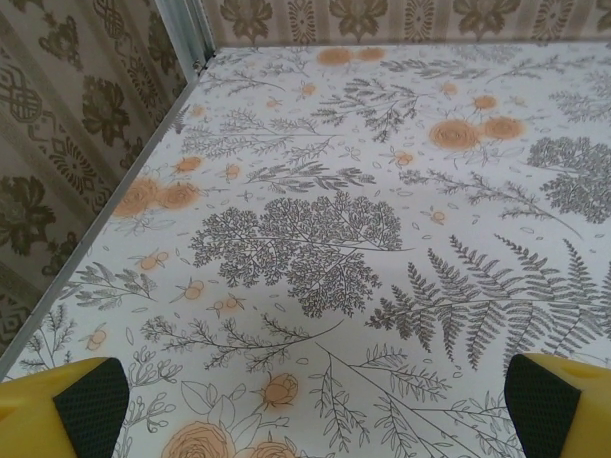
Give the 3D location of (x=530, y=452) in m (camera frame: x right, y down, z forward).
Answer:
(0.049, 0.049, 0.084)

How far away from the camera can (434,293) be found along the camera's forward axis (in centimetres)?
24.6

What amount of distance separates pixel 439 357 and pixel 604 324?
0.097 metres

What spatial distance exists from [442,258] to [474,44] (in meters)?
0.286

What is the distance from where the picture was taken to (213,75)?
0.452m

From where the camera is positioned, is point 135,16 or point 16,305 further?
point 135,16

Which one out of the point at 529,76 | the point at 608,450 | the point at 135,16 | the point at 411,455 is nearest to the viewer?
the point at 608,450

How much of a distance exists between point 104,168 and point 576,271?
0.421 meters

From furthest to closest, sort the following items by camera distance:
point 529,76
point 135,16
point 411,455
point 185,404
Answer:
1. point 135,16
2. point 529,76
3. point 185,404
4. point 411,455

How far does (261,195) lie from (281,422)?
174 millimetres

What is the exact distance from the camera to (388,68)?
413 millimetres

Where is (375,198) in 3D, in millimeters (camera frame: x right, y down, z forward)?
(54, -24, 303)

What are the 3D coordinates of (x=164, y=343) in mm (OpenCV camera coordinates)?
(-91, 74, 250)

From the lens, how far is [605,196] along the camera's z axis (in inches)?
10.83

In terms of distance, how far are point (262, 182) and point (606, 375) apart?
0.281 m

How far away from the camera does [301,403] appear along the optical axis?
0.216 m

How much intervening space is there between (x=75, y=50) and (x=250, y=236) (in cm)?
25.0

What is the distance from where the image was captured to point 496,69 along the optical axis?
388mm

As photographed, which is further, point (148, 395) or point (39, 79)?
point (39, 79)

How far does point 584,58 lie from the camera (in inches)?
14.95

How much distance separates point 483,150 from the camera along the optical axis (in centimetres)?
31.9

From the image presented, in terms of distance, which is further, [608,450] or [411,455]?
[411,455]

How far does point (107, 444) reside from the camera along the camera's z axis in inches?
3.42
